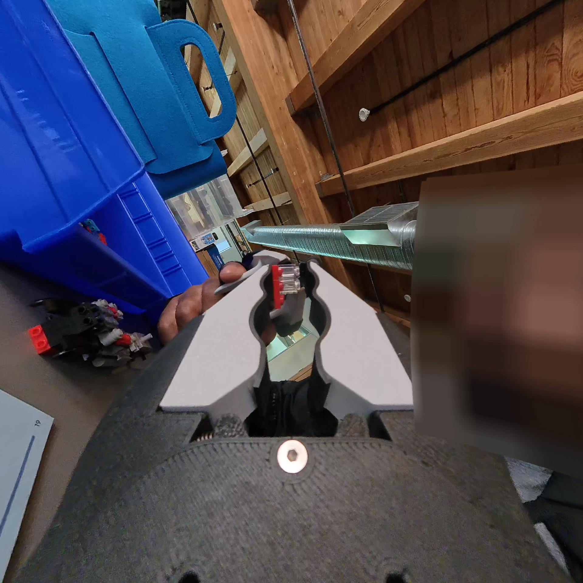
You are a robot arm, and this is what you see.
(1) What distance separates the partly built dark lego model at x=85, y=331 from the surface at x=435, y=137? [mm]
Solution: 3111 millimetres
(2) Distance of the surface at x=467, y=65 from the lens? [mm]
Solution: 1919 millimetres
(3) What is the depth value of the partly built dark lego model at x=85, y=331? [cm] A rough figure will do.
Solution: 15 centimetres
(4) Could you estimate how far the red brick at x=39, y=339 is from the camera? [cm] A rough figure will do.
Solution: 14 centimetres
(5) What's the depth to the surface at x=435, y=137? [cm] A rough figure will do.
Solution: 239 centimetres
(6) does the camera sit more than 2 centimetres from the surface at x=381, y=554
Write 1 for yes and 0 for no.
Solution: 1
